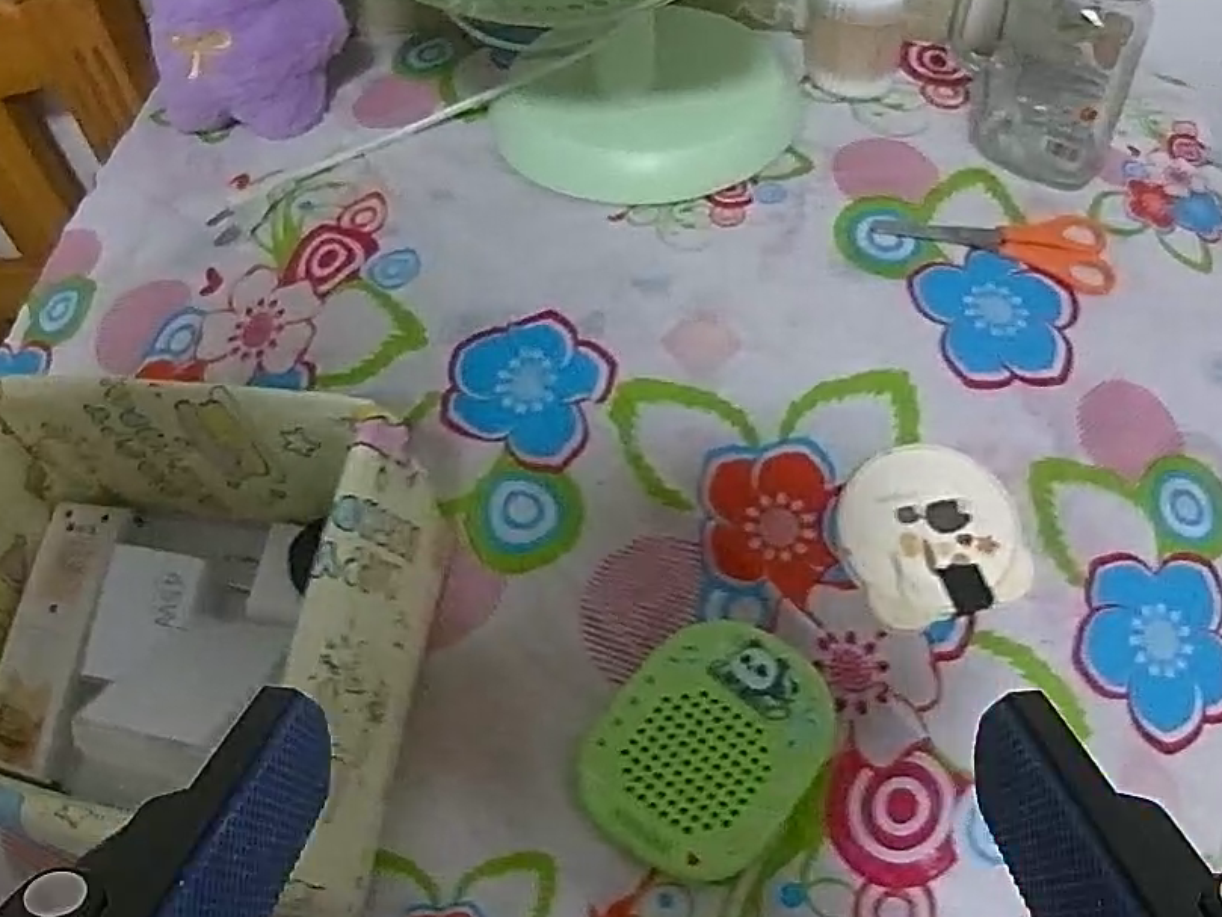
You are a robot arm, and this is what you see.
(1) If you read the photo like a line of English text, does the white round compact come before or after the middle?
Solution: after
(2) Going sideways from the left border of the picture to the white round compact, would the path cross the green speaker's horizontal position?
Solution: yes
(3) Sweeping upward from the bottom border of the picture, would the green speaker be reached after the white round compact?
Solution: no
